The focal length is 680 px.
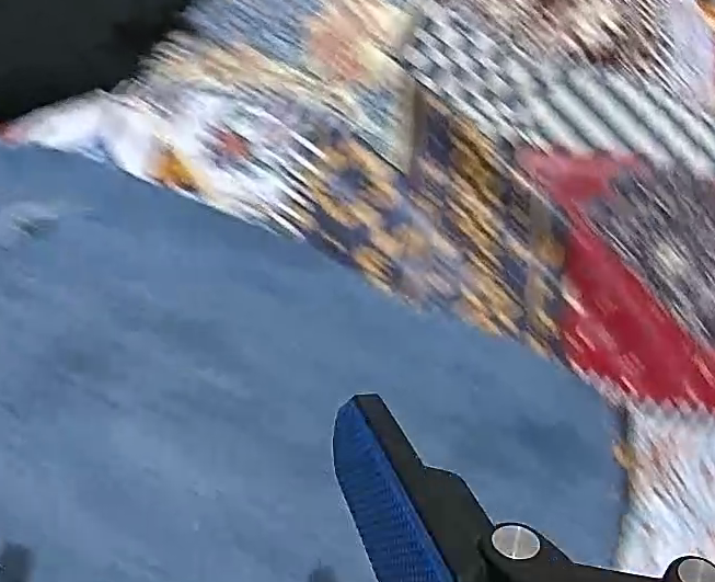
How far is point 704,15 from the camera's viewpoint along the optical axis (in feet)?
1.653

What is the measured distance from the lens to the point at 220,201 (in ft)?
0.950

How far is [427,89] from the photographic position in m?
0.372

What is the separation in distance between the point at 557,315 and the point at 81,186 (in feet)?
0.777

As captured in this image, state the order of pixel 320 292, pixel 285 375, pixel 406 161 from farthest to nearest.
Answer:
1. pixel 406 161
2. pixel 320 292
3. pixel 285 375

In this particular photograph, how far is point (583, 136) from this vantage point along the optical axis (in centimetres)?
45.7

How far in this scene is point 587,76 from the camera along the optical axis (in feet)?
1.545

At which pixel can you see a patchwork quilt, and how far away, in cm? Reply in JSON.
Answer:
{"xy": [438, 40], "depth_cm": 44.5}

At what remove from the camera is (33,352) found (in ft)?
0.635

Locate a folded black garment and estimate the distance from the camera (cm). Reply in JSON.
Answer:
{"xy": [21, 27], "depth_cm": 41.2}

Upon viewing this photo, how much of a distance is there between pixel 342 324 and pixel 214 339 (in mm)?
48

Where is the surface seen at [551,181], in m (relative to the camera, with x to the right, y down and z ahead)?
(0.117, -0.061, 0.386)

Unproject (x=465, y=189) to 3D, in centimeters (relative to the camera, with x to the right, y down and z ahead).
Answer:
(6.0, -5.3, 36.1)

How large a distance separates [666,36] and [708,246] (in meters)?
0.201

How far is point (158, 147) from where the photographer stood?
1.012 ft

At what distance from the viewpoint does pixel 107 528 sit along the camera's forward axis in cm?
16.3

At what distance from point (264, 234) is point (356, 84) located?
0.155m

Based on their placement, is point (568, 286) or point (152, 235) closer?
point (152, 235)

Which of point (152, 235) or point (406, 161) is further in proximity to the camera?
point (406, 161)
